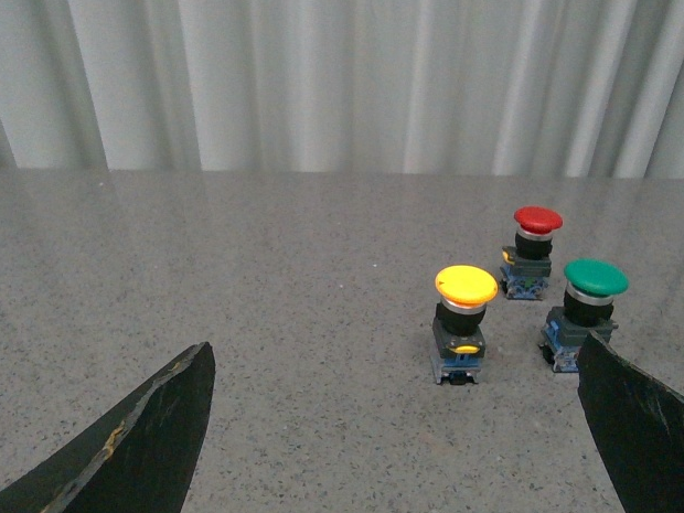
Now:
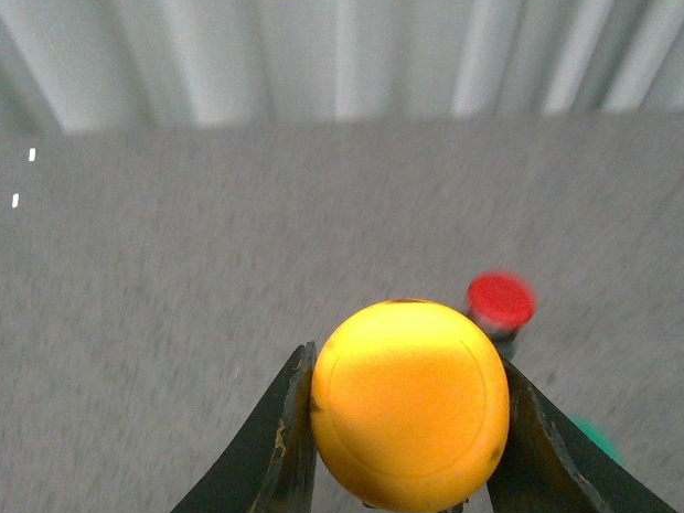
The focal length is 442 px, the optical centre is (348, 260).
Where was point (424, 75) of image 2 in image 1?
[471, 147]
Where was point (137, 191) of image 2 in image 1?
[260, 207]
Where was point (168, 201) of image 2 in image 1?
[283, 212]
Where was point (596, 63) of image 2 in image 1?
[603, 142]
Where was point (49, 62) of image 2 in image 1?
[209, 127]
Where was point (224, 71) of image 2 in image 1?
[326, 138]
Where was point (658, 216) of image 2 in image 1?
[662, 231]
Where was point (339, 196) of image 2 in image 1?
[410, 213]
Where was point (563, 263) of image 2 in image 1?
[586, 250]
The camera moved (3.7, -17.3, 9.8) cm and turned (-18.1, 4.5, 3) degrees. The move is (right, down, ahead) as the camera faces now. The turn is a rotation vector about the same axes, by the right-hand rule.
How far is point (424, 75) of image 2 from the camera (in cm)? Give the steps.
Same point in image 1: (471, 147)
Lens distortion: small
With the camera's turn undone = (471, 147) rotated by (18.1, -4.5, -3) degrees = (439, -23)
Shift in y = -23 - 75 = -98 px
Pixels from centre = -23 - 260 = -283 px
Depth = (focal length × move down - pixels from centre × move ahead) / shift = (442 × (-17.3) - (-283) × 9.8) / (-98) = (-7646.6 - (-2773.4)) / (-98) = -4873.2 / (-98) = 49.7 cm
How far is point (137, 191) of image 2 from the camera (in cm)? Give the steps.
Same point in image 1: (260, 207)
Lens distortion: small
With the camera's turn undone = (260, 207) rotated by (18.1, -4.5, -3) degrees = (206, 58)
Shift in y = 58 - 191 = -133 px
Pixels from centre = 58 - 260 = -202 px
Depth = (focal length × move down - pixels from centre × move ahead) / shift = (442 × (-17.3) - (-202) × 9.8) / (-133) = (-7646.6 - (-1979.6)) / (-133) = -5667 / (-133) = 42.6 cm
